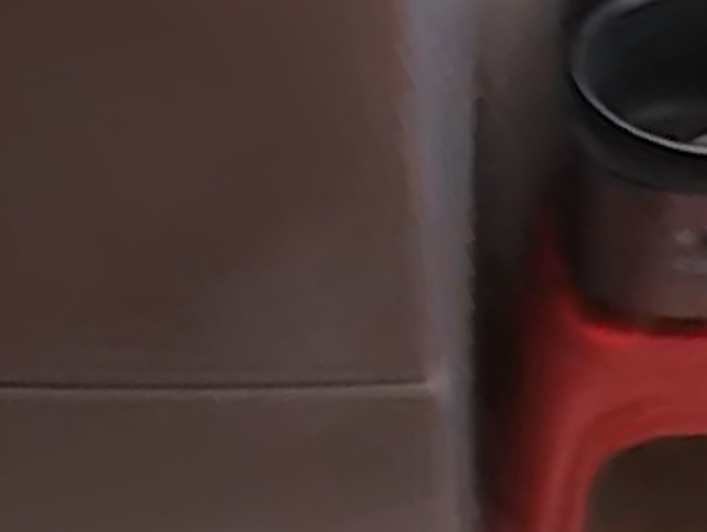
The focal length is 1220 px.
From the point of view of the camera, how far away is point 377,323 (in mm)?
984

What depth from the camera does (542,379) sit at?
1121 mm

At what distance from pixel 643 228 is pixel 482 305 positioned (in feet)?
0.69

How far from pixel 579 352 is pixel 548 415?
8.2 centimetres

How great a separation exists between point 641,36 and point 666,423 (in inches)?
14.20

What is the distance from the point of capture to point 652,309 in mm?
1028

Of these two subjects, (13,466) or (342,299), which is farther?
(13,466)

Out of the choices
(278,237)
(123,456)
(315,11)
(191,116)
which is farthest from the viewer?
(123,456)

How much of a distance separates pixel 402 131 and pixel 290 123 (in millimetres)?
75

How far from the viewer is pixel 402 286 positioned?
94.9 centimetres

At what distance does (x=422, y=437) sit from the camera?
47.11 inches

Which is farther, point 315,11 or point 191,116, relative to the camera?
point 191,116

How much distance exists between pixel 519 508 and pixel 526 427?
0.10m

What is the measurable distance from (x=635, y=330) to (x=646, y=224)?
0.13 m

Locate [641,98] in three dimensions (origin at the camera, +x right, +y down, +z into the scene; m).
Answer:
(0.278, -0.161, 1.151)

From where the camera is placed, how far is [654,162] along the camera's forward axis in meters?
0.93

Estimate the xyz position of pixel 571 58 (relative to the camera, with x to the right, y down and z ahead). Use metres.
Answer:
(0.204, -0.193, 1.121)

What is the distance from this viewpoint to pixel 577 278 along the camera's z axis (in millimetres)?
1044

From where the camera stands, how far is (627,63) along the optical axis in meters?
1.12

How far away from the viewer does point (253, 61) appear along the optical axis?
0.74m

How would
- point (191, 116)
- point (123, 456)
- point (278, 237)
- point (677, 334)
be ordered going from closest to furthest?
point (191, 116), point (278, 237), point (677, 334), point (123, 456)

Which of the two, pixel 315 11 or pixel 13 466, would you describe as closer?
pixel 315 11

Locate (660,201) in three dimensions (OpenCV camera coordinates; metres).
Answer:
(0.241, -0.050, 0.940)
